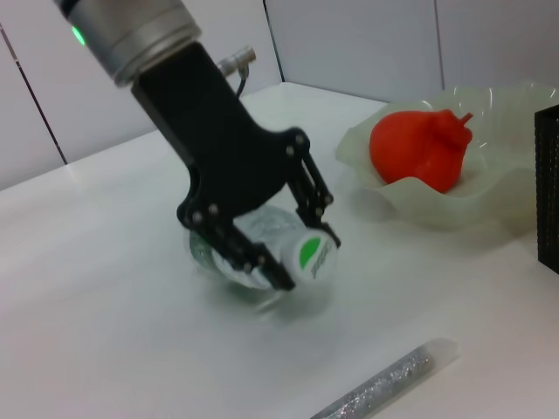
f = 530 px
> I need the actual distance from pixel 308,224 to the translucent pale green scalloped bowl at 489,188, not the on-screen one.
About 128 millimetres.
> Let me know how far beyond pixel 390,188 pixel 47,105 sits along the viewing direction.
It's 403 millimetres deeper.
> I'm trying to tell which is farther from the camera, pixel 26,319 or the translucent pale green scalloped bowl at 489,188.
pixel 26,319
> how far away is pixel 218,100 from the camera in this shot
That's 299 millimetres.
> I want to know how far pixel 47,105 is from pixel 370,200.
About 554 millimetres.
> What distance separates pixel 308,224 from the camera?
About 367 millimetres from the camera.
